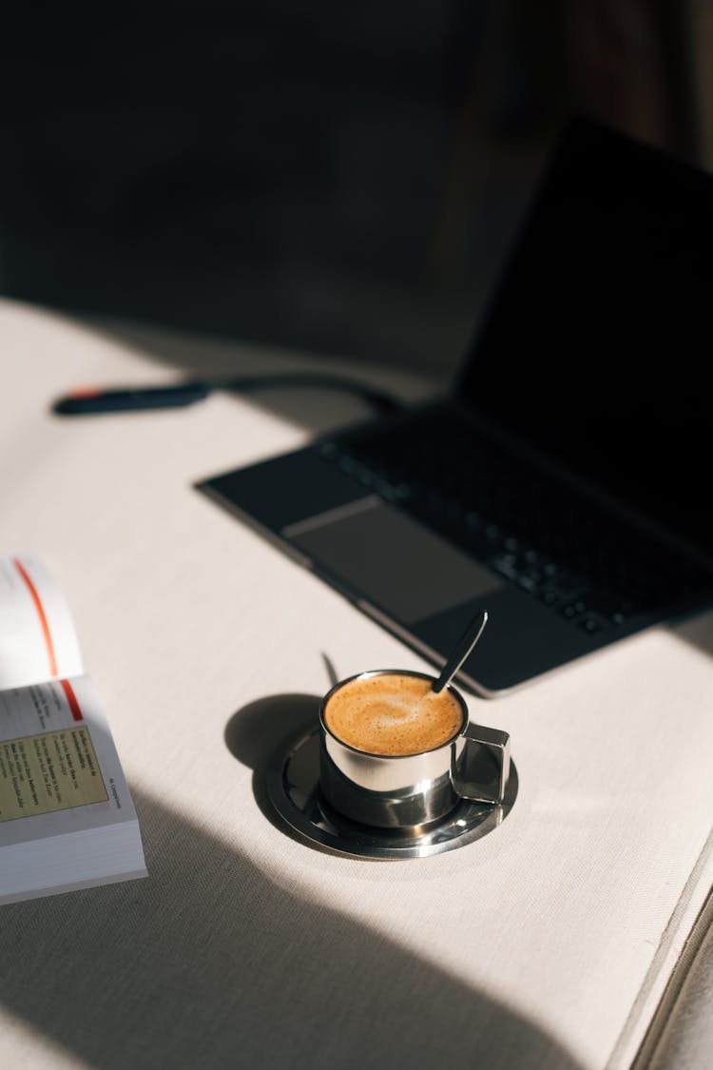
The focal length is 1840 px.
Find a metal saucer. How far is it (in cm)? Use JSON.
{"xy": [364, 838], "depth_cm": 81.1}
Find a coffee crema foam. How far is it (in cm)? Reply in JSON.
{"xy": [393, 715], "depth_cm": 83.2}
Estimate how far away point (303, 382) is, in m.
1.203
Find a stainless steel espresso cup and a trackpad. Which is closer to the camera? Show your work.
Stainless steel espresso cup: at (412, 773), depth ≈ 79.9 cm
Trackpad: at (392, 561), depth ≈ 100.2 cm
Comparison: 79.9 < 100.2
Answer: stainless steel espresso cup
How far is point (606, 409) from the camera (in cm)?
109.0
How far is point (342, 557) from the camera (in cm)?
100.4
